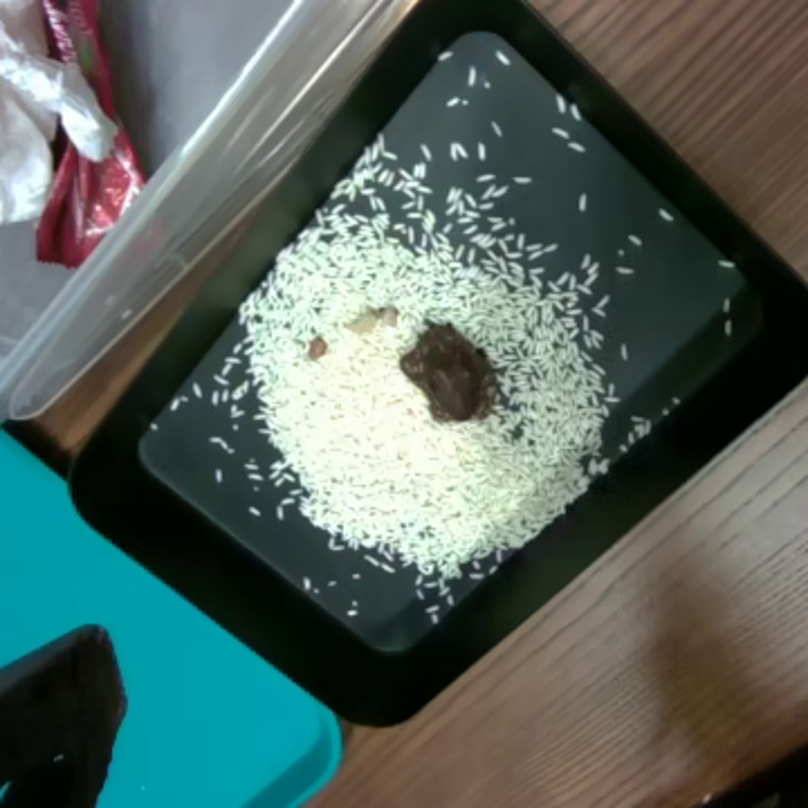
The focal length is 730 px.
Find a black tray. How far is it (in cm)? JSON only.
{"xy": [373, 663], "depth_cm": 36.5}
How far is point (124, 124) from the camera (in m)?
0.294
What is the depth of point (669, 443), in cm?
31.1
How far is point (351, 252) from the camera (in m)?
0.302
